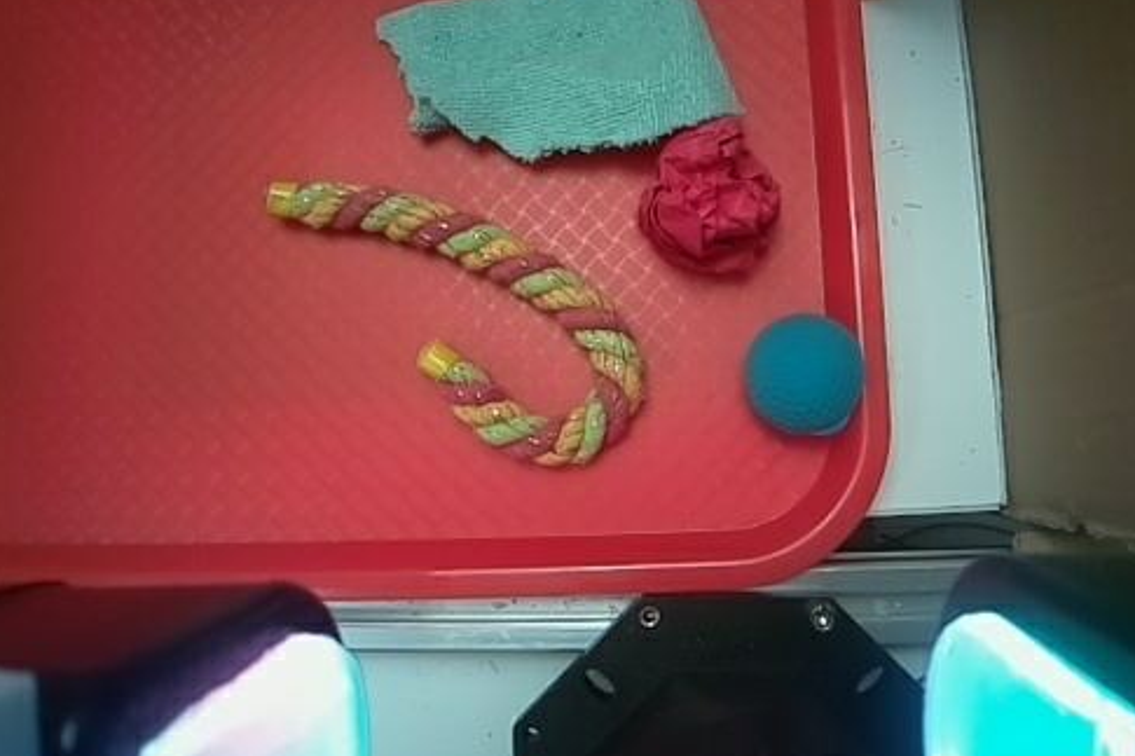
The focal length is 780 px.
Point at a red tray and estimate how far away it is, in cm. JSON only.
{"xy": [125, 249], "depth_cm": 30.8}
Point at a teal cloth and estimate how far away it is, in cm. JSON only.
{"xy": [567, 47], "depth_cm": 30.3}
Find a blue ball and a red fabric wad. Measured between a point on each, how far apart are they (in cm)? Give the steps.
Blue ball: pixel (808, 373), depth: about 27.4 cm
Red fabric wad: pixel (712, 197), depth: about 26.7 cm
Difference in the image plane: about 7.0 cm
Depth difference = 27.4 - 26.7 = 0.7 cm
Total distance = sqrt(difference in the image plane^2 + depth difference^2) = sqrt(7.0^2 + 0.7^2) = 7.0 cm
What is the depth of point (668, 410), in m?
0.298
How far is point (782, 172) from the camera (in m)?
0.307
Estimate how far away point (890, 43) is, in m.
0.313
